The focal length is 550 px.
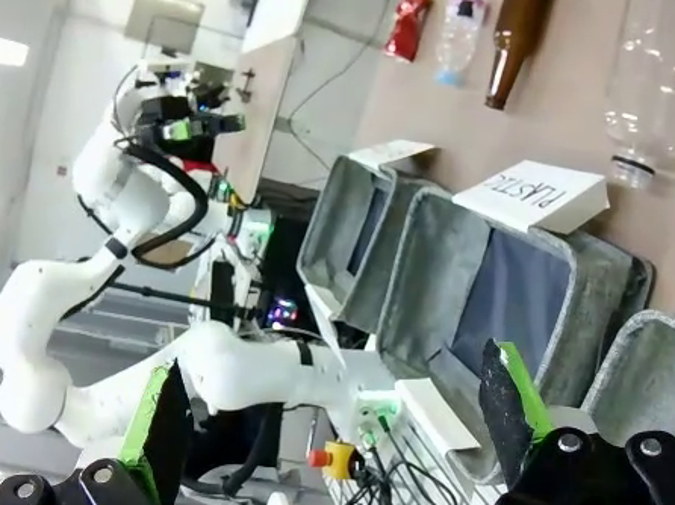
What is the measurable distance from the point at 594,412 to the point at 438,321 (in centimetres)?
33.5

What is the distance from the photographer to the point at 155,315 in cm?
535.2

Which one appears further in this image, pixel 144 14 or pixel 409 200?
pixel 144 14

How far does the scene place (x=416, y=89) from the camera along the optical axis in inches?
35.15

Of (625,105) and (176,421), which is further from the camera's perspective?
(625,105)

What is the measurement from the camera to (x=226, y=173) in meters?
2.417

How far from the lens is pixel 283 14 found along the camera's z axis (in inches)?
78.73

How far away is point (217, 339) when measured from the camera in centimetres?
89.4

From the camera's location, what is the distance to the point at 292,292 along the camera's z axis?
216.1 centimetres

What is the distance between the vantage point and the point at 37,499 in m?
0.084

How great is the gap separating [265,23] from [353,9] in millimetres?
393

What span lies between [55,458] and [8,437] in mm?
378

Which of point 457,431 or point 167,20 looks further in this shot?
point 167,20

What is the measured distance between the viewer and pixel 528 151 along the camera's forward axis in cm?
60.7

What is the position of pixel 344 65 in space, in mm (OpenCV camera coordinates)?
(35, -821, 2336)

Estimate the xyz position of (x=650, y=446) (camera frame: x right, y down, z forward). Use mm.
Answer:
(62, 39, 93)

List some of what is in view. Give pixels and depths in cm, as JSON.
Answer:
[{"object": "red can", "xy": [407, 21], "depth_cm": 89.3}, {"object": "CAN basket", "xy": [650, 348], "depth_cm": 34.2}]

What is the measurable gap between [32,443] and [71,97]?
339.8 cm
